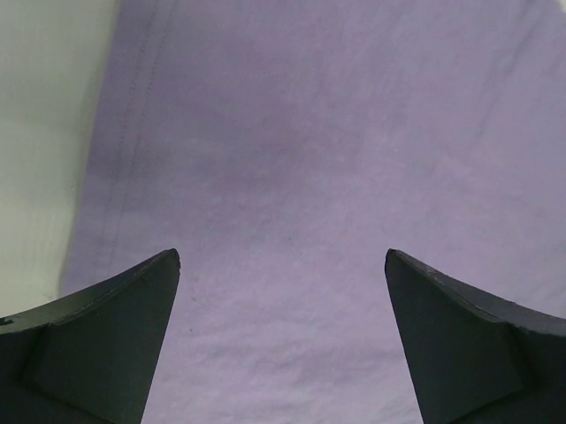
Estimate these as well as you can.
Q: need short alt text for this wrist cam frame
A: A purple cloth with a stitched edge lies on a pale surface between two dark gripper fingers.
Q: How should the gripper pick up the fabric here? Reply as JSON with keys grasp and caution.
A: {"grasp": "pinch a fold or an edge and lift slowly", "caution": "it's soft and lies nearly flat, so don't press hard into the surface below"}
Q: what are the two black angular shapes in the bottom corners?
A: They look like the gripper's own fingers.
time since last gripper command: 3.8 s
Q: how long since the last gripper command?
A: It's been 3.8 s since the last gripper command.
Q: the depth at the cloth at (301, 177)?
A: 19.4 cm
